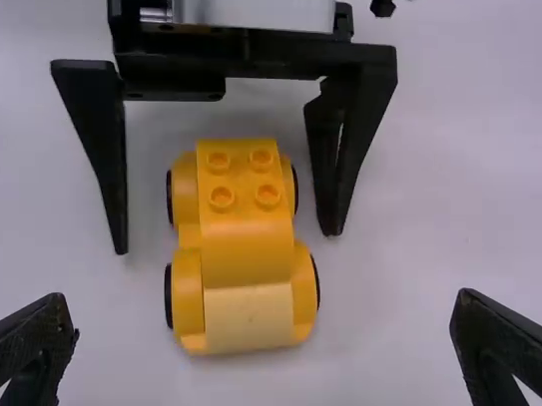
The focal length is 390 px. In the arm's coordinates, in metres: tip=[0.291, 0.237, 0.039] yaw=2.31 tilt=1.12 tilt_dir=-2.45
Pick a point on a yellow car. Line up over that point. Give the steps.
Yellow car: at (245, 255)
Going straight down, the gripper lands at: (244, 378)
Offset right in the picture ≈ -0.004 m
Offset up in the picture ≈ 0.032 m
Picture right, in the arm's axes = (cos(yaw), sin(yaw)) = (cos(2.31), sin(2.31)) = (-0.674, 0.739)
Picture up, in the arm's axes = (-sin(yaw), cos(yaw)) = (-0.739, -0.674)
Move = offset right × picture right + offset up × picture up = -0.004 × (-0.674, 0.739) + 0.032 × (-0.739, -0.674) = (-0.021, -0.025) m
Target = tip + move = (0.291, 0.237) + (-0.021, -0.025) = (0.270, 0.212) m
Length of the move = √((-0.021)² + (-0.025)²) = 0.033 m
Already lined up (within 0.02 m)? 0.033 ≥ 0.02, so no
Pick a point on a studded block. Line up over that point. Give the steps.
Studded block: at (221, 196)
Going straight down, the gripper lands at: (244, 378)
Offset right in the picture ≈ -0.013 m
Offset up in the picture ≈ 0.054 m
Picture right, in the arm's axes = (cos(yaw), sin(yaw)) = (cos(2.31), sin(2.31)) = (-0.674, 0.739)
Picture up, in the arm's axes = (-sin(yaw), cos(yaw)) = (-0.739, -0.674)
Move = offset right × picture right + offset up × picture up = -0.013 × (-0.674, 0.739) + 0.054 × (-0.739, -0.674) = (-0.031, -0.046) m
Target = tip + move = (0.291, 0.237) + (-0.031, -0.046) = (0.260, 0.191) m
Length of the move = √((-0.031)² + (-0.046)²) = 0.055 m
Already lined up (within 0.02 m)? 0.055 ≥ 0.02, so no
